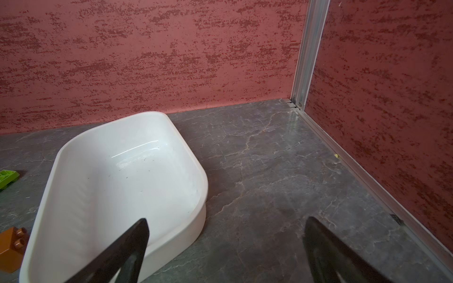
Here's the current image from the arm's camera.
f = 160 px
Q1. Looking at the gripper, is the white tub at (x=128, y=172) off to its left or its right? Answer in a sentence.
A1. I'm going with left.

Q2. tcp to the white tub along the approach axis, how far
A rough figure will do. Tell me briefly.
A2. 16 centimeters along the approach axis.

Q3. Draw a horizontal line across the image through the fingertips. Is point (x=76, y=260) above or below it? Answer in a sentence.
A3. In the image, point (x=76, y=260) is below the fingertips.

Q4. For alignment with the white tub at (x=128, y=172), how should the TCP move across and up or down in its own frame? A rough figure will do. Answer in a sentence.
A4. Go 16 centimeters left and 9 centimeters down.

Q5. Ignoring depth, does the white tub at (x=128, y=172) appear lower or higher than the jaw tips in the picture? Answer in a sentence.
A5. In the picture, the white tub at (x=128, y=172) appears higher than the jaw tips.

